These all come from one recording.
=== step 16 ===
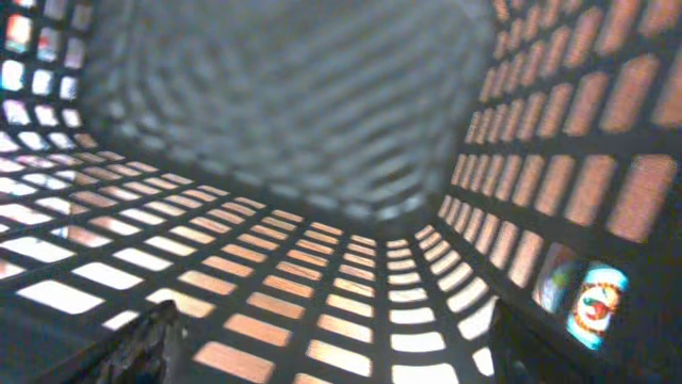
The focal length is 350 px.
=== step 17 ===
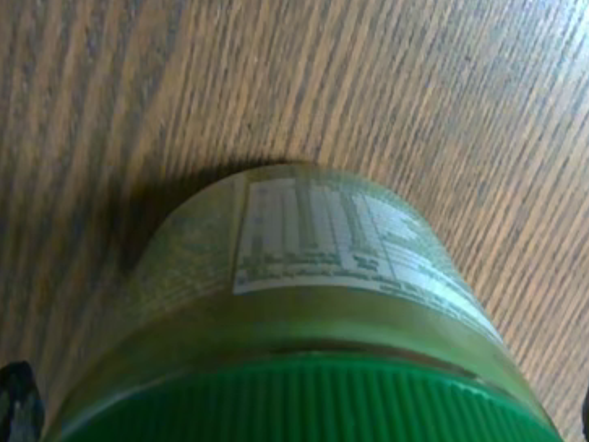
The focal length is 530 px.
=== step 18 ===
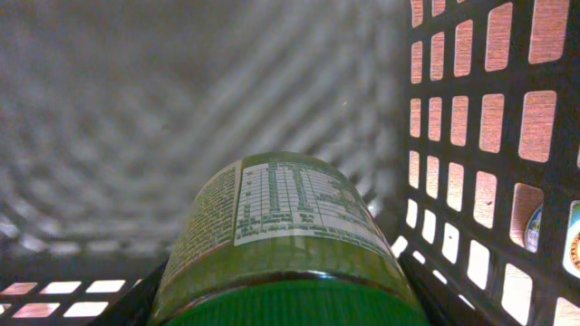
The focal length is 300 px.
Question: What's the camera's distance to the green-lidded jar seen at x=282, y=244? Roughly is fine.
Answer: Estimated at 6 cm.

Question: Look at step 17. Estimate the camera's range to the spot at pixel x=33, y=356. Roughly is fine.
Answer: It's 12 cm away.

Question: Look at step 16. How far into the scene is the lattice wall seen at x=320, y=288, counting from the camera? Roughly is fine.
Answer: Maybe 20 cm.

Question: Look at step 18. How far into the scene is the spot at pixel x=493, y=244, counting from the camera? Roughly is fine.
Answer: Approximately 13 cm.

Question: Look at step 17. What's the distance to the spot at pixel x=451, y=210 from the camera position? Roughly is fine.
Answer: That's 11 cm.

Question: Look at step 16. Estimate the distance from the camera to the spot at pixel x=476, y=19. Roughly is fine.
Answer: Roughly 29 cm from the viewpoint.

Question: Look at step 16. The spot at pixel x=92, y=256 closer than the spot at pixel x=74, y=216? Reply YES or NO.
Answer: YES

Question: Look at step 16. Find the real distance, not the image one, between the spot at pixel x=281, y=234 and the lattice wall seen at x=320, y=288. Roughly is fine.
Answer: Just about 8 cm.

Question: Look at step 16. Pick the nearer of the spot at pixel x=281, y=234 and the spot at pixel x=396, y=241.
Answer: The spot at pixel x=281, y=234 sits closer.

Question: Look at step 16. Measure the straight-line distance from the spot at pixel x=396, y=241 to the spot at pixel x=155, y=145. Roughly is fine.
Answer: That's roughly 25 cm.

